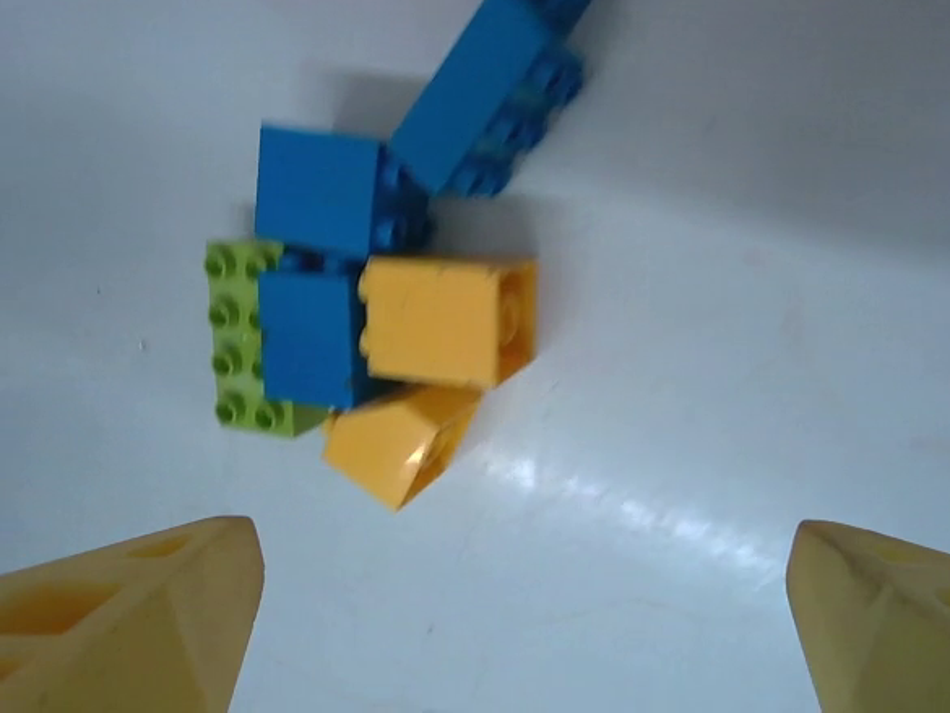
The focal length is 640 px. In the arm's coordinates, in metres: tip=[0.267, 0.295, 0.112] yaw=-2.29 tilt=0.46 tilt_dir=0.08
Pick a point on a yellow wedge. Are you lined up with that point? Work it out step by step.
Yellow wedge: pixel (398, 440)
Going straight down, the gripper lands at: (636, 392)
Offset right in the image ≈ -0.060 m
Offset up in the image ≈ -0.012 m
Image right, in the arm's axes = (cos(yaw), sin(yaw)) = (cos(-2.29), sin(-2.29)) = (-0.659, -0.752)
Image up, in the arm's axes = (-sin(yaw), cos(yaw)) = (0.752, -0.659)
Move = offset right * image right + offset up * image up = -0.060 * (-0.659, -0.752) + (-0.012) * (0.752, -0.659) = (0.031, 0.053) m
New position = tip + move = (0.267, 0.295) + (0.031, 0.053) = (0.298, 0.348) m
Distance to move = sqrt(0.031^2 + 0.053^2) = 0.061 m
Lined up (within 0.02 m)? 0.061 >= 0.02, so no
